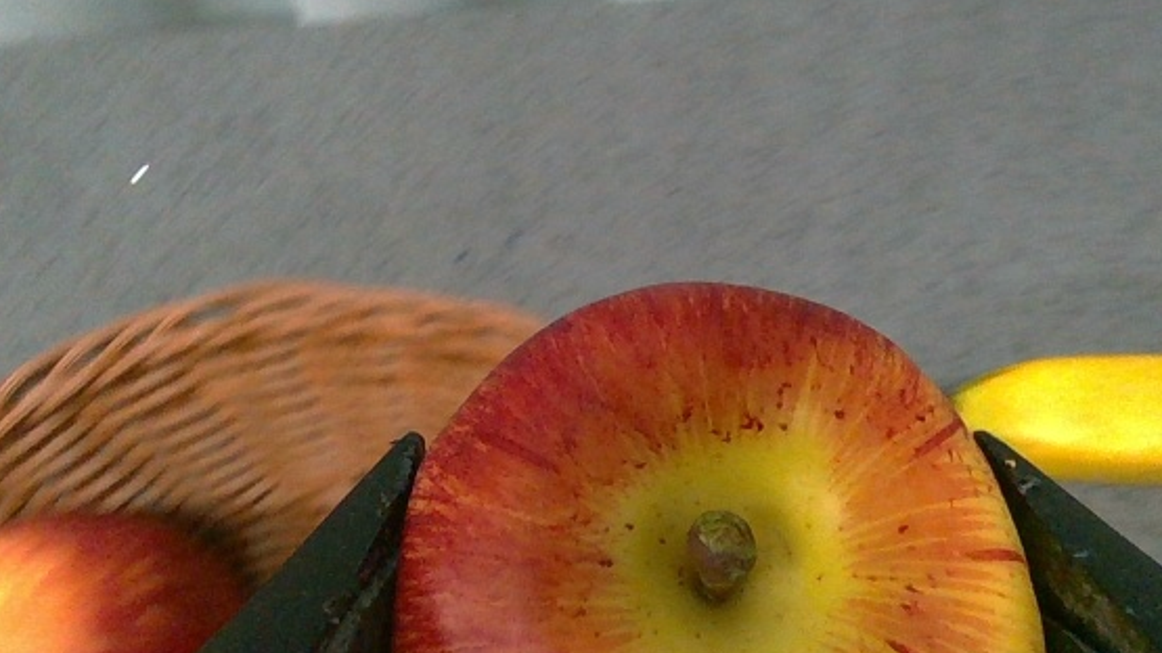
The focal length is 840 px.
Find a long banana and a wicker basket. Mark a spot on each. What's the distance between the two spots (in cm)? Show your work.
Long banana: pixel (1135, 419), depth ≈ 22.2 cm
Wicker basket: pixel (233, 409), depth ≈ 20.9 cm
Offset in the image plane ≈ 23.6 cm
Depth offset = 22.2 - 20.9 = 1.3 cm
Distance = sqrt(offset in the image plane^2 + depth offset^2) = sqrt(23.6^2 + 1.3^2) = 23.6 cm
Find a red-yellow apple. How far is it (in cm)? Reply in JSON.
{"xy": [706, 532], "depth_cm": 7.6}
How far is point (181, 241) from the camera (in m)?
0.298
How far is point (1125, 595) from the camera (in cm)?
7.0
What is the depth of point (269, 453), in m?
0.218
